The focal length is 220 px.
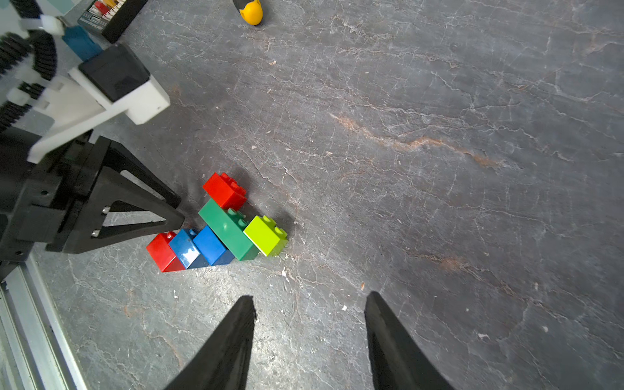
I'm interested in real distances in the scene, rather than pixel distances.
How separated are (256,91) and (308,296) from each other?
23.2 cm

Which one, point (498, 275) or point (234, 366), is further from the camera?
point (498, 275)

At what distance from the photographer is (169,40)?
32.6cm

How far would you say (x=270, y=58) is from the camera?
0.29 m

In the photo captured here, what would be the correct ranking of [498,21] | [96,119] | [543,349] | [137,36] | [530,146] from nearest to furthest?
[96,119] → [543,349] → [530,146] → [498,21] → [137,36]

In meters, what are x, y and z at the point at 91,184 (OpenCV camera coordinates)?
(-0.159, -0.004, 0.160)

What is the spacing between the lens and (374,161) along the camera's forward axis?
0.759ft

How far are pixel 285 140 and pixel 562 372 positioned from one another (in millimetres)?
301

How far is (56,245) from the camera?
16.0 centimetres

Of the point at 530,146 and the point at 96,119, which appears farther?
the point at 530,146

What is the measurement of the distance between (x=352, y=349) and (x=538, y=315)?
15.4 centimetres

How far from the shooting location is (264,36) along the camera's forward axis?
0.979 feet

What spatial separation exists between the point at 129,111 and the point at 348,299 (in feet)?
0.74

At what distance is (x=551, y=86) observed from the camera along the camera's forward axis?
221 mm

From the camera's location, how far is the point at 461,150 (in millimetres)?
220

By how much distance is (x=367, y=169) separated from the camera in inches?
9.08

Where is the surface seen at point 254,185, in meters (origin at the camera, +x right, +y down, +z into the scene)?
(-0.059, -0.005, 0.246)
